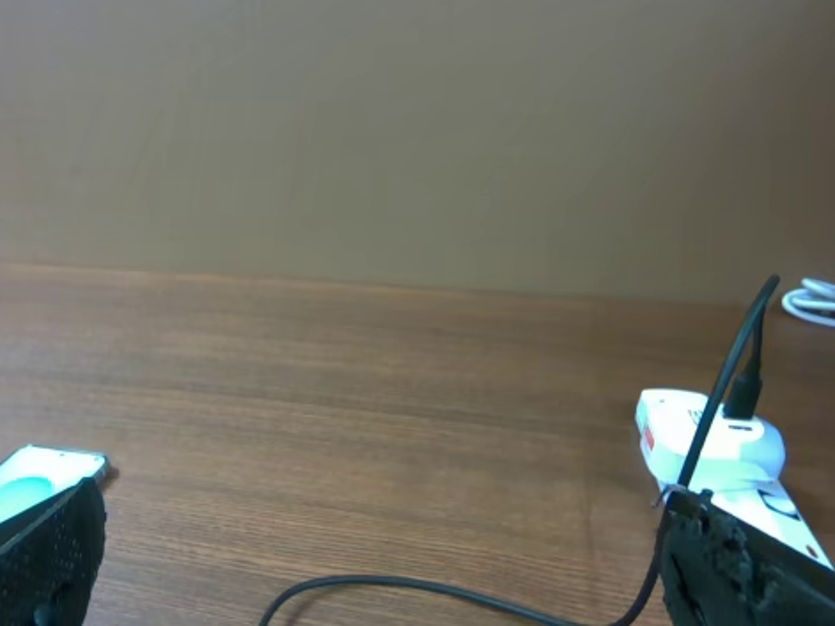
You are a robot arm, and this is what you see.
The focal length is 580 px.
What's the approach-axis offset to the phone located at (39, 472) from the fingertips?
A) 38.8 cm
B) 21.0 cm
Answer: B
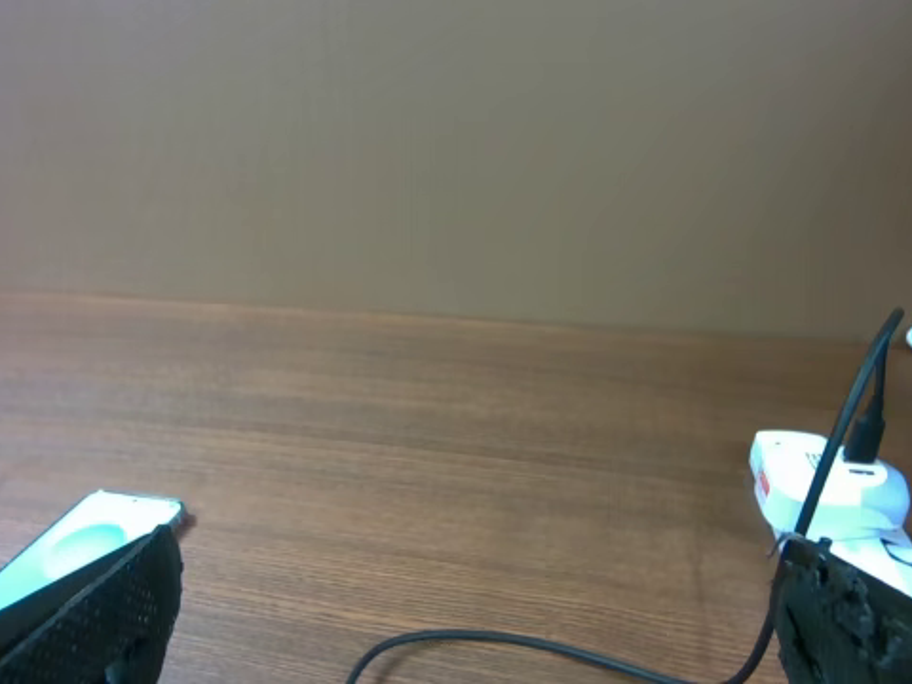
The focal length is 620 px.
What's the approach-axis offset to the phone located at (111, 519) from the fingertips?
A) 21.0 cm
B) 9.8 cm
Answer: A
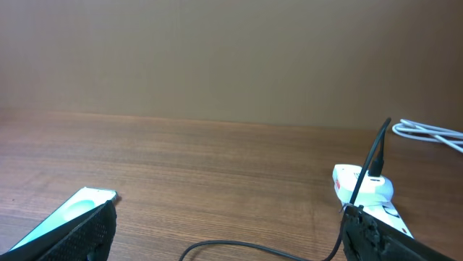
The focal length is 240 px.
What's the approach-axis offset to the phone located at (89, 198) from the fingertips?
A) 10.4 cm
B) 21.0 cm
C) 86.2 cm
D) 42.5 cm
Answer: B
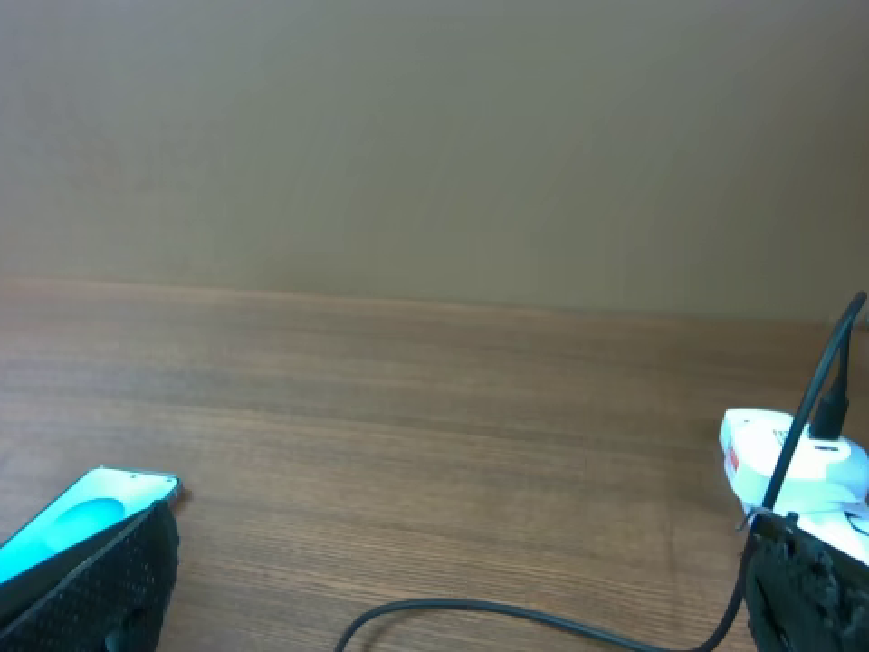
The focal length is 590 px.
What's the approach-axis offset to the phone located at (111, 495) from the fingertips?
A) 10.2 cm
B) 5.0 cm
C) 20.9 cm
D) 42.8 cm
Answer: C
